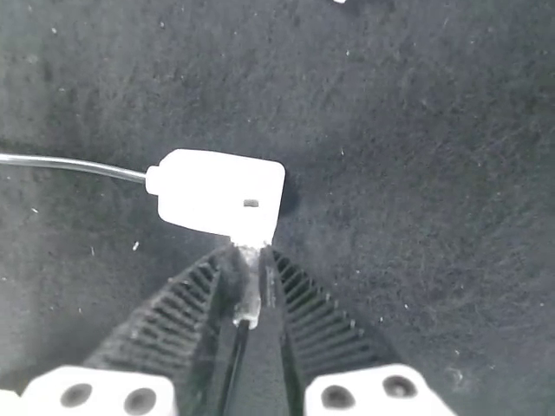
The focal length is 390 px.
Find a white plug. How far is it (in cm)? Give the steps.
Position in the image: (214, 192)
Edge pixels: (206, 231), (219, 153)
Apparent span = √((219 − 206)² + (231 − 153)²) = 79 px
True span ≈ 3.2 cm
Depth = focal length × true span ÷ apparent span = 390 × 3.2 ÷ 79 = 15.8 cm
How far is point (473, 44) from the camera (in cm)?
14.2
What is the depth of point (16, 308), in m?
0.210
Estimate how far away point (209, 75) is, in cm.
15.4
